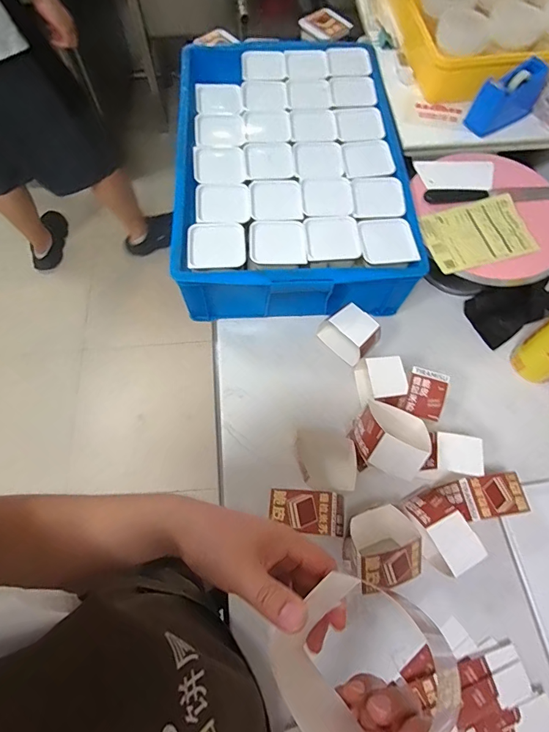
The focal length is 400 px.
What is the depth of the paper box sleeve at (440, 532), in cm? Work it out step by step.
Edge pixels: (419, 493), (474, 567)
Real size: about 14.0 cm
Size in pixels = sqrt((474 - 419)^2 + (567 - 493)^2) = 92 px
Depth = focal length * real size / size in pixels = 400 * 14.0 / 92 = 60.9 cm
